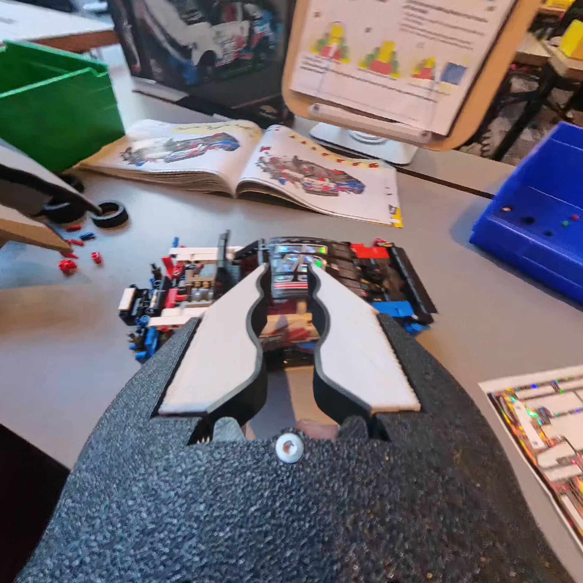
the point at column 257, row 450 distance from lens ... 5.1 cm.
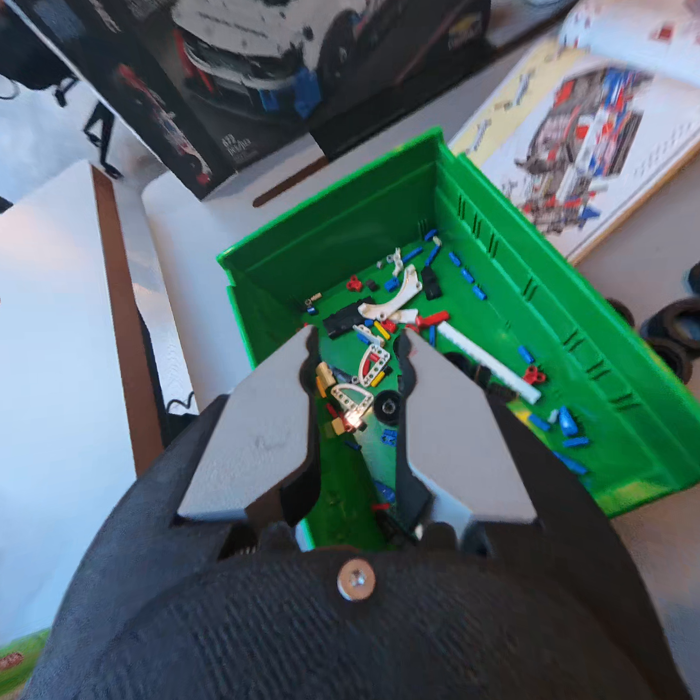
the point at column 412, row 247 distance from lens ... 33.8 cm.
